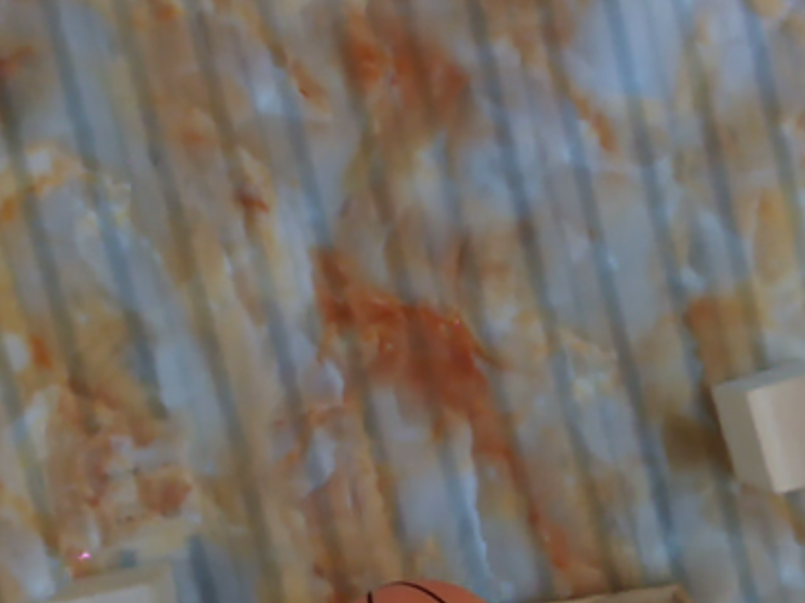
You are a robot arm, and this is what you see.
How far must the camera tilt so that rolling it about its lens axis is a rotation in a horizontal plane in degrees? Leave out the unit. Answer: 3
